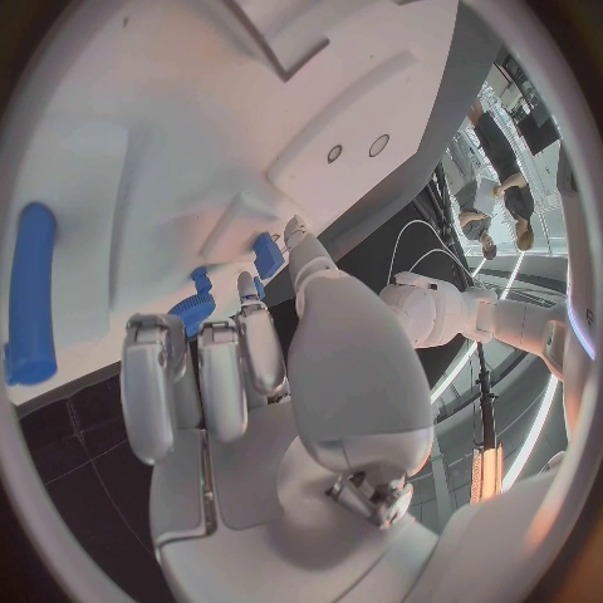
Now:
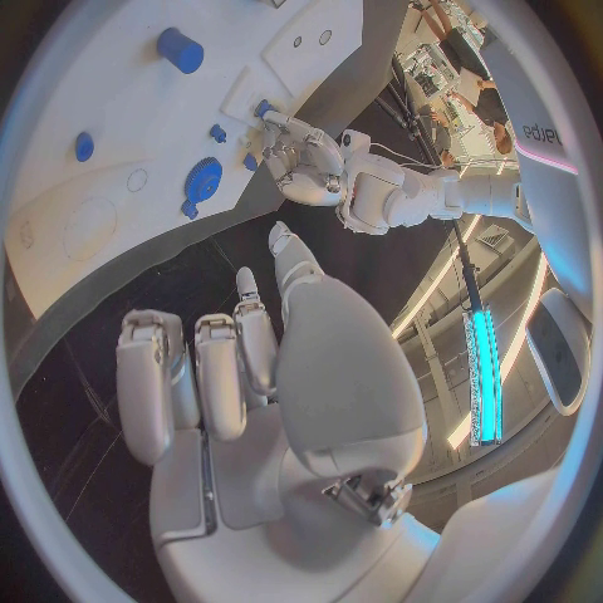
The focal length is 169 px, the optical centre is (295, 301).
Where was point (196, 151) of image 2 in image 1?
[176, 294]
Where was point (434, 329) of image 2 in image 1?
[441, 427]
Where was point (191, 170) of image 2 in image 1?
[172, 308]
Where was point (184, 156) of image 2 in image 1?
[157, 302]
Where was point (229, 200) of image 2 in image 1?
[232, 310]
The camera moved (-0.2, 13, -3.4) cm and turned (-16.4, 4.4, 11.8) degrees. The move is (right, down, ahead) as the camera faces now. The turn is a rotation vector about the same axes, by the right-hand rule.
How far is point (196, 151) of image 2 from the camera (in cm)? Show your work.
Same point in image 1: (176, 294)
Lens distortion: too large to triangulate
Depth: about 15.4 cm
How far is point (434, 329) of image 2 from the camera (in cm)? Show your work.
Same point in image 1: (441, 427)
Lens distortion: too large to triangulate
Depth: about 235.9 cm
